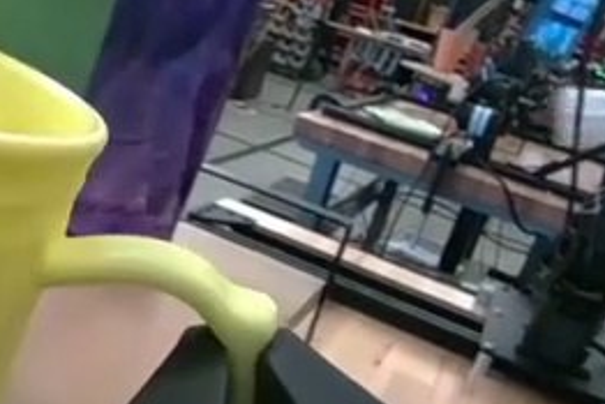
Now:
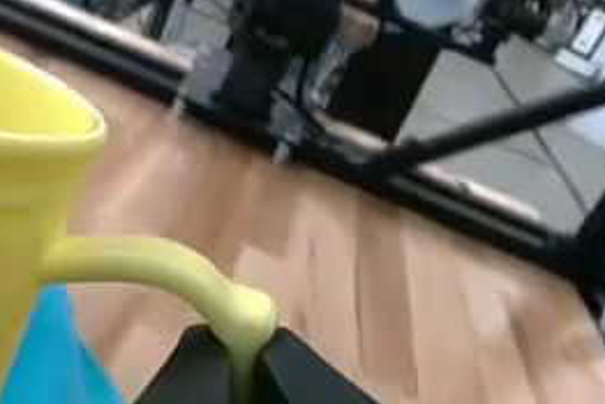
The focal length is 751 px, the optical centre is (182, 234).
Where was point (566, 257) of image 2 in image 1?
out of view
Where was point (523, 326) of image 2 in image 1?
out of view
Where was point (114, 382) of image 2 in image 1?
out of view
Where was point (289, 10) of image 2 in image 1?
out of view
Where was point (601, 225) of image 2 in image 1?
out of view
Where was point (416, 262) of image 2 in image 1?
out of view
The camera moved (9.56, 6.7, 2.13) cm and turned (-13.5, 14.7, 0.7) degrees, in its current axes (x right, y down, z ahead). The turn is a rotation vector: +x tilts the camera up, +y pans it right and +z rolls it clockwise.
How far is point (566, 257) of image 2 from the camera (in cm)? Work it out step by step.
Match in image 1: out of view, so can't triangulate
Depth ≈ 71.2 cm
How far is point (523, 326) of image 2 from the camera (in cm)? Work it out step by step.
Match in image 1: out of view, so can't triangulate
Depth ≈ 59.9 cm
